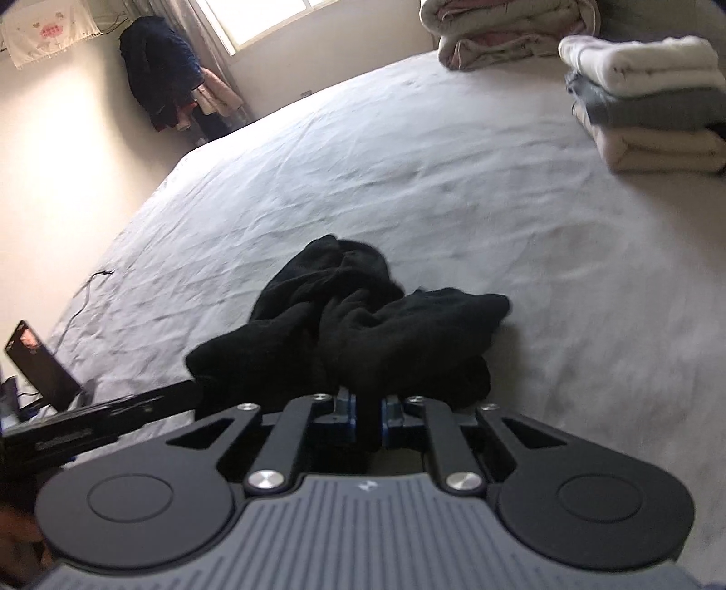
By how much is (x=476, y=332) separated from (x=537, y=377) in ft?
0.18

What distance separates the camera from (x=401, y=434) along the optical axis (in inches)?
3.60

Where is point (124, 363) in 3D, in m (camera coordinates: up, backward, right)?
(-0.095, -0.412, -0.368)

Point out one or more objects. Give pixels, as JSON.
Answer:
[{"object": "dark screen", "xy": [40, 363]}, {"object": "crumpled black garment", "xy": [363, 309]}]

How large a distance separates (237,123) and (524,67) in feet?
7.45

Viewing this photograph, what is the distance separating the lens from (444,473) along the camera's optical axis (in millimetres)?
58

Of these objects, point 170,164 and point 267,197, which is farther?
point 170,164

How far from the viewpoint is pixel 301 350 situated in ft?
0.66

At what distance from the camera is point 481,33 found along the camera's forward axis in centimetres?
63.1

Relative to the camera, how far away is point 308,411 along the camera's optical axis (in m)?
0.09

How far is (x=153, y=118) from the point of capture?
1801mm

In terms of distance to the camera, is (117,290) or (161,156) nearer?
(117,290)

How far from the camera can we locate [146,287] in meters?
0.56

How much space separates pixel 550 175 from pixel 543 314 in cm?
18.6

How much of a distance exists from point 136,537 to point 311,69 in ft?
8.46

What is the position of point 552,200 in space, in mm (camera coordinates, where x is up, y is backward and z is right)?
(97, -280, 180)

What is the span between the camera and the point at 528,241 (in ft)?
0.86

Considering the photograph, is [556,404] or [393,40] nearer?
[556,404]
